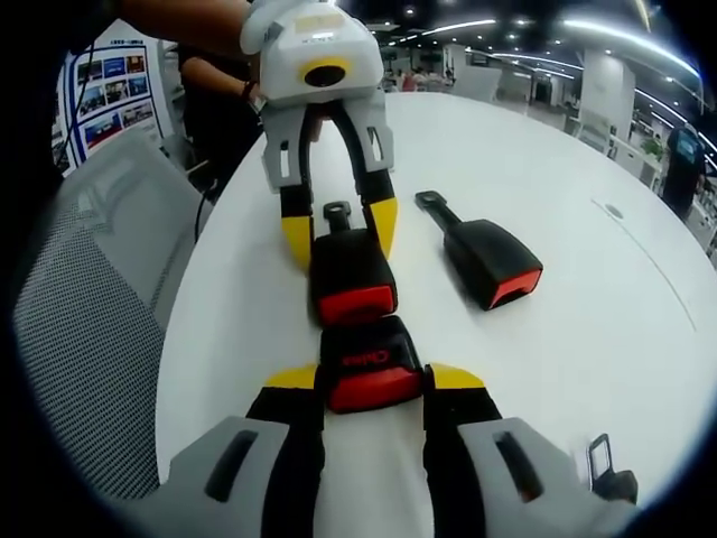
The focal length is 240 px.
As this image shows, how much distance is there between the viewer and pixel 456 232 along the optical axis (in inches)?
6.76

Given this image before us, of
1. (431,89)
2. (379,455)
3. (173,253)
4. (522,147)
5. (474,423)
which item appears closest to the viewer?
(474,423)

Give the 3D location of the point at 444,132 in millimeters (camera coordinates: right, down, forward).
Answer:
(183, -302, 462)

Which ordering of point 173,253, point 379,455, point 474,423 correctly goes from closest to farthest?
point 474,423
point 379,455
point 173,253

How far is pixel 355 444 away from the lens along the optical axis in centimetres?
9.8

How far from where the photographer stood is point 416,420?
10.4 centimetres

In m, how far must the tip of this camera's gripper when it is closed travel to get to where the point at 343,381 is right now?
0.030

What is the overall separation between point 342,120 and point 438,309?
0.160 metres

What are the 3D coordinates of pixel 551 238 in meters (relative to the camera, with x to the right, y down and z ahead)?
(0.198, -0.028, 0.192)

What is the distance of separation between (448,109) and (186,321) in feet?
3.260

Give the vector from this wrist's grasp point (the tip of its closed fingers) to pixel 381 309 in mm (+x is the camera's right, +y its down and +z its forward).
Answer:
(6, -34, 16)

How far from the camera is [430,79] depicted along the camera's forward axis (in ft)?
12.223

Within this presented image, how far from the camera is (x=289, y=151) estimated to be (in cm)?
15.6

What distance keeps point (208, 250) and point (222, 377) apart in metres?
0.160

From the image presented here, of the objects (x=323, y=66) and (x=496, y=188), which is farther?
(x=496, y=188)

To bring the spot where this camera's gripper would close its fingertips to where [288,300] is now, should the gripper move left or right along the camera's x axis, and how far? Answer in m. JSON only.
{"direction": "left", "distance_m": 0.061}

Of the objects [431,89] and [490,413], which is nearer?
[490,413]

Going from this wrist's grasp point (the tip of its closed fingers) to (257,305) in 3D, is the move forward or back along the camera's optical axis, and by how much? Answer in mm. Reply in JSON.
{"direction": "forward", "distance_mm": 44}

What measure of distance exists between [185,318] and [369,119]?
230 millimetres

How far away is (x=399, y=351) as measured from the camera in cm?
10.9

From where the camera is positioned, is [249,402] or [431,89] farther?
[431,89]

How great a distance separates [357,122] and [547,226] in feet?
0.736

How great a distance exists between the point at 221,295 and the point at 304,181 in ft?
0.397

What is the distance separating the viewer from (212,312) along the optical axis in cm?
16.7

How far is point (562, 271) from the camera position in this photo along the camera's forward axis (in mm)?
160

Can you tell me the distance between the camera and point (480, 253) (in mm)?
148

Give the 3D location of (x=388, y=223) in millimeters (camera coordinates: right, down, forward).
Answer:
(19, -32, 185)
